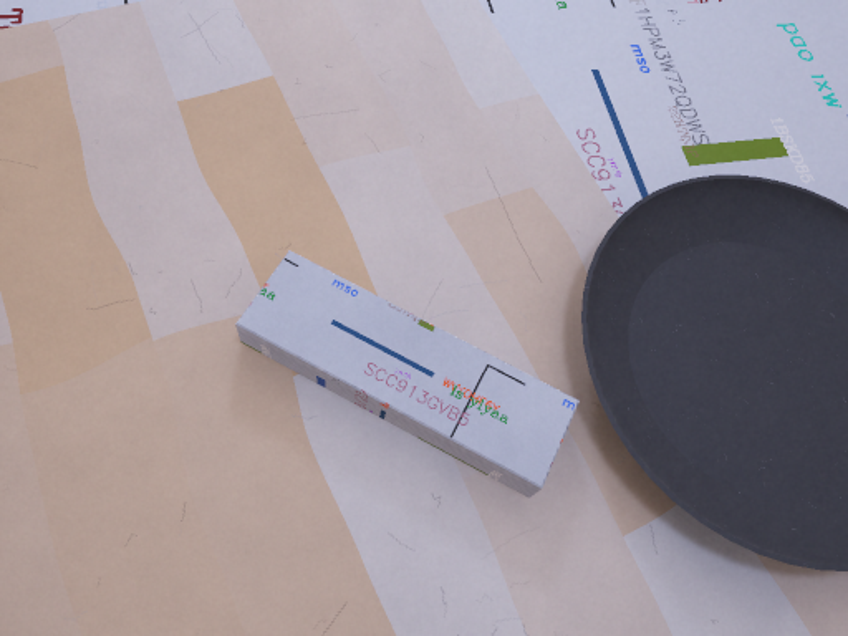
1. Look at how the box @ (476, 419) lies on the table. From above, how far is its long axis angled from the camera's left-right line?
27°.
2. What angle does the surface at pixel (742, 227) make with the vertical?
64°.
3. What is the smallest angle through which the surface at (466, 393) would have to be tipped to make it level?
0°.
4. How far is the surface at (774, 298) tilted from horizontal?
0°.
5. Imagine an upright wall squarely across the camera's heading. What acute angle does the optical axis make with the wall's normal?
64°.
